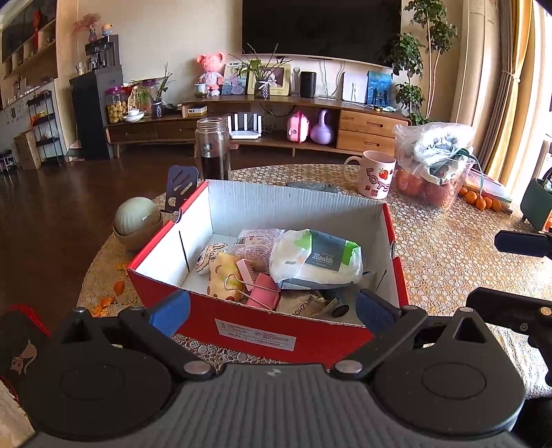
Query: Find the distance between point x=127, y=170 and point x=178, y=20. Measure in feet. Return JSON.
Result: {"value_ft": 4.5}
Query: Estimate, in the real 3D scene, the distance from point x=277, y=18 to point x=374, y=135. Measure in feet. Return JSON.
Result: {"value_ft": 3.7}
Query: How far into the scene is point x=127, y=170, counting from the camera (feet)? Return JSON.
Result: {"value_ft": 6.1}
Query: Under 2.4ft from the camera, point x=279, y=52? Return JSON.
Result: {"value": false}
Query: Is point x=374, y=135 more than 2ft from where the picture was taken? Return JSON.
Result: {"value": true}
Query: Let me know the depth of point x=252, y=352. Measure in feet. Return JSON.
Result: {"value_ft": 0.9}
